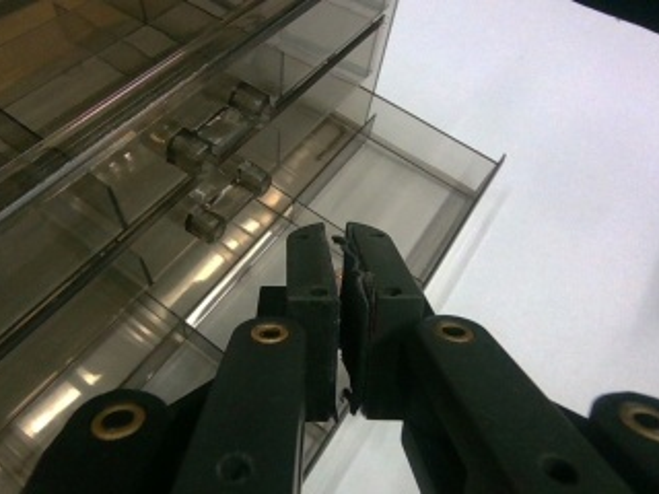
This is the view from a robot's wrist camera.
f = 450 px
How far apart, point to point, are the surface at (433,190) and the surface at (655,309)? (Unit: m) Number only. 0.114
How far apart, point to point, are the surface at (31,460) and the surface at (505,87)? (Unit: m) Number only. 0.308
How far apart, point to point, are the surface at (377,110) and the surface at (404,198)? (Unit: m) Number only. 0.047
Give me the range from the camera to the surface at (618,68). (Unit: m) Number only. 0.312
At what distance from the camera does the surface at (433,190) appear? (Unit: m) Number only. 0.236
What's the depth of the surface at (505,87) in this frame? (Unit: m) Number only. 0.287
